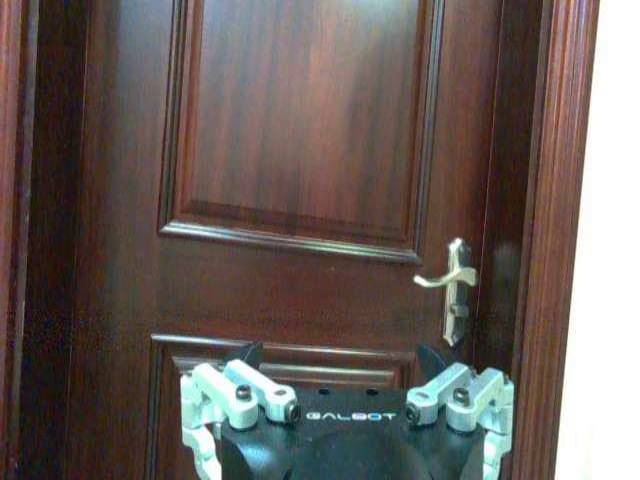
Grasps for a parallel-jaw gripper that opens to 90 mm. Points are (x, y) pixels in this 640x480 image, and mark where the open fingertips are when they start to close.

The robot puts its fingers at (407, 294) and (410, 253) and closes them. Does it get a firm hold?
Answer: No

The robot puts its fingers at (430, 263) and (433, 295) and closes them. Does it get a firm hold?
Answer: Yes

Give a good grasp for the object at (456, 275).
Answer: [[438, 264], [438, 289]]

